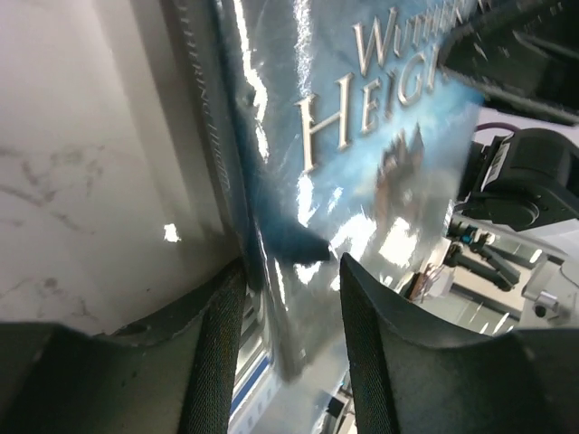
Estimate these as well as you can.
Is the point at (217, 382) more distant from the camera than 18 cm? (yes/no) no
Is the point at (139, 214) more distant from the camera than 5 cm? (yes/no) yes
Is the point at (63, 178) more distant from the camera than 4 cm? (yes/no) yes
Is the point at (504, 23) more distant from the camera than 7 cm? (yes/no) yes
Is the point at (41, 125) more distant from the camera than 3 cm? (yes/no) yes
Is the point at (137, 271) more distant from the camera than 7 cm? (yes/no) yes
